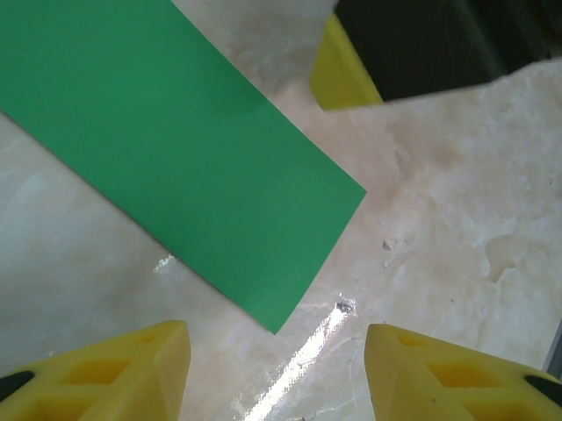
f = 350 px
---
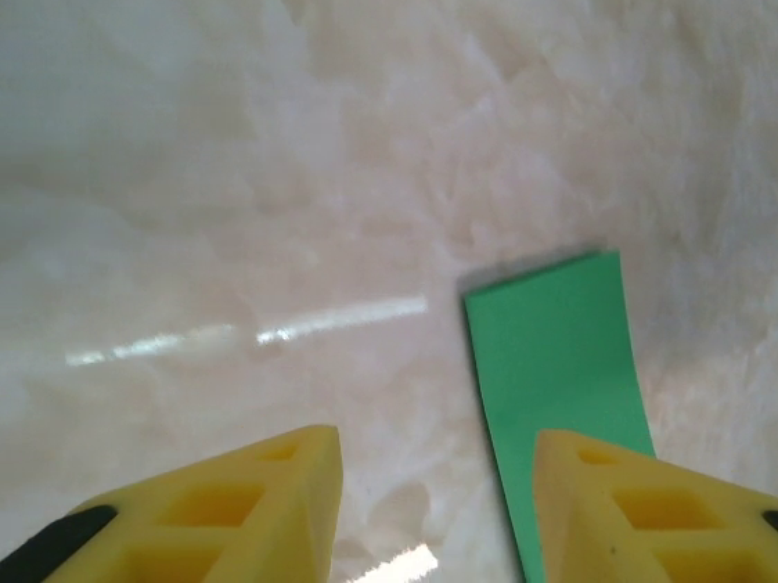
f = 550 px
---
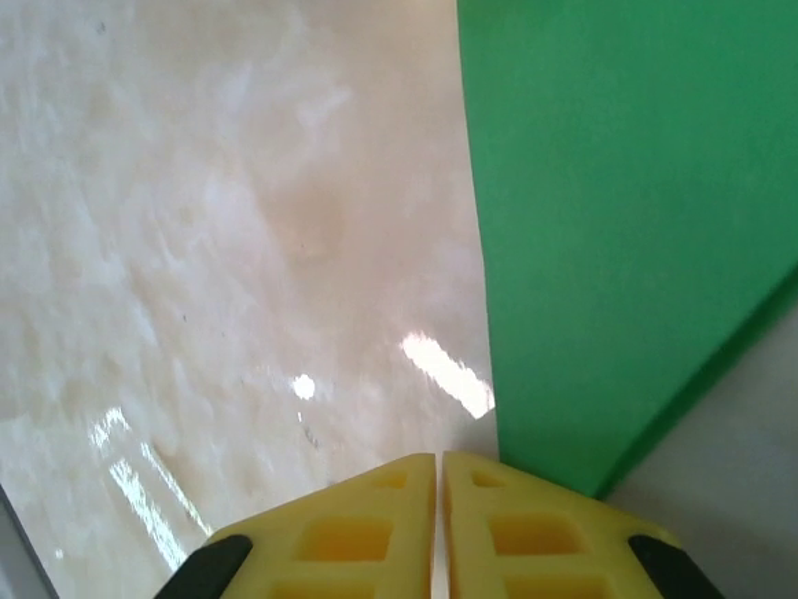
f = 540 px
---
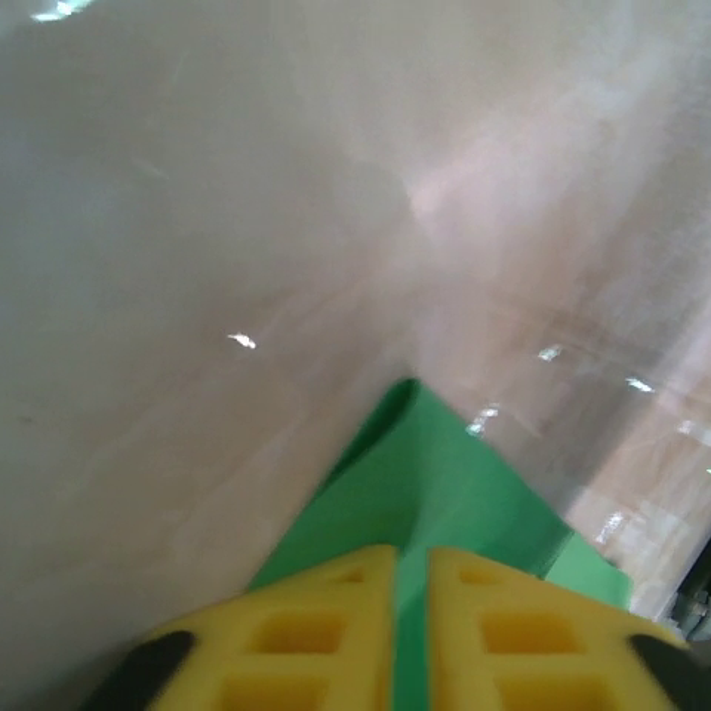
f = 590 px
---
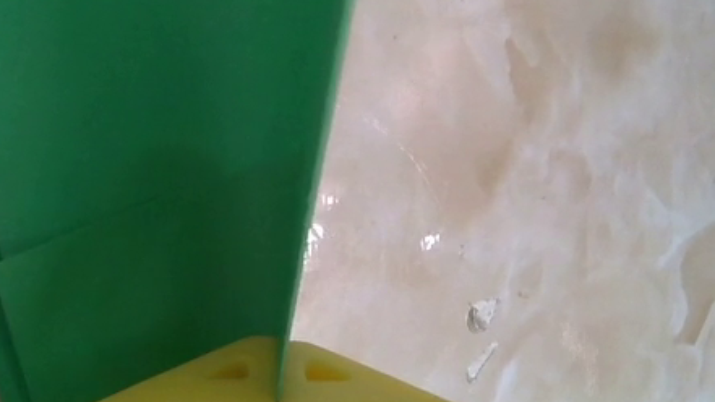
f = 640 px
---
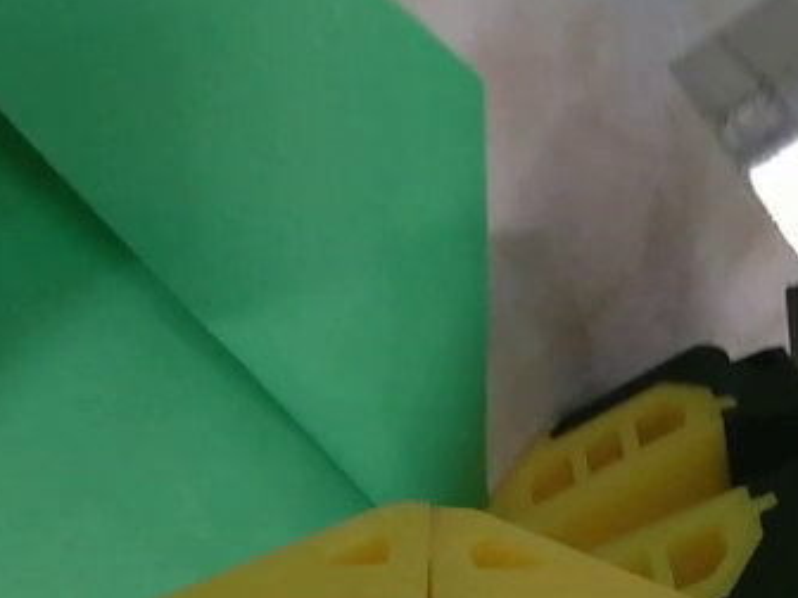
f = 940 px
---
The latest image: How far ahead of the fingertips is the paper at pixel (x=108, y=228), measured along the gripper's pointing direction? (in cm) ~3.9 centimeters
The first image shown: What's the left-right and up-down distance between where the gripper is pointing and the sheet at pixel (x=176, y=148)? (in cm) left: 4.8 centimeters; up: 2.8 centimeters
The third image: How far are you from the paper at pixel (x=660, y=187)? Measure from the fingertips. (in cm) ~5.9 centimeters
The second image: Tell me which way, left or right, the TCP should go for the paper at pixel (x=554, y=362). right
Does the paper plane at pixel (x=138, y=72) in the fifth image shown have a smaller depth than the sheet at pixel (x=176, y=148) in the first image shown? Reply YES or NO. YES
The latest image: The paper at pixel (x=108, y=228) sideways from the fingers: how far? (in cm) left: 4.2 centimeters
